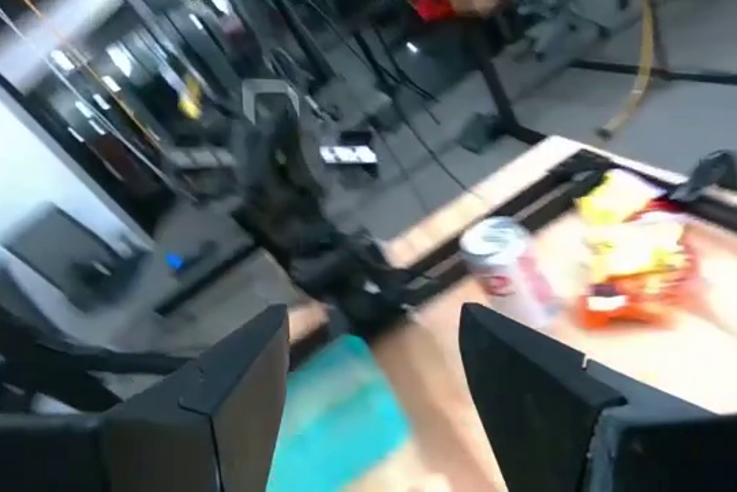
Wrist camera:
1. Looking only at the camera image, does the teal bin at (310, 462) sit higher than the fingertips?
no
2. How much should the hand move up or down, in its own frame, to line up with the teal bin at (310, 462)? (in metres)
down by 0.299 metres
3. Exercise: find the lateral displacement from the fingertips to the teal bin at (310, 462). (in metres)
left by 0.039 metres
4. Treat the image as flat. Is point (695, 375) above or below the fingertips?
below
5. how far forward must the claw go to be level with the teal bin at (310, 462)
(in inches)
9.4 inches
